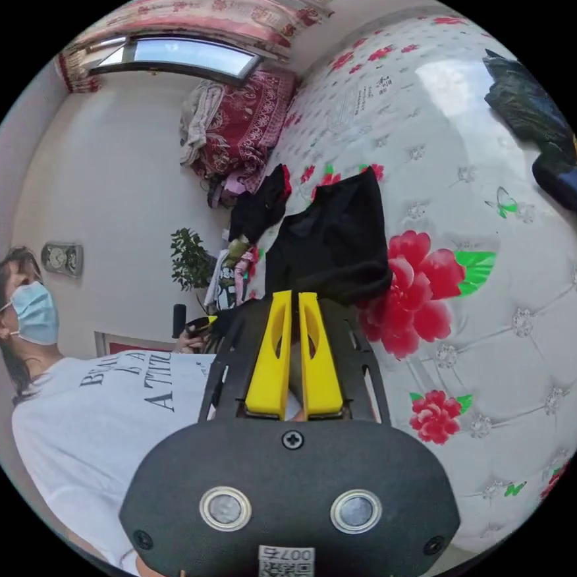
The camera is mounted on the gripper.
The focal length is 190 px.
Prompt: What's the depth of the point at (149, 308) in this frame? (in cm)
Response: approximately 154.2 centimetres

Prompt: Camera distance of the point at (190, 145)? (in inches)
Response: approximately 40.0 inches

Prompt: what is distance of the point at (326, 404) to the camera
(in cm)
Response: approximately 5.8 centimetres

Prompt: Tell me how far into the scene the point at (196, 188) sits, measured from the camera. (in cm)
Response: approximately 148.5 centimetres

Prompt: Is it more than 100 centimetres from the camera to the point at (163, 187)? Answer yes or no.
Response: yes

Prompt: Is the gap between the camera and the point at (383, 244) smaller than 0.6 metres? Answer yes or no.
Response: yes

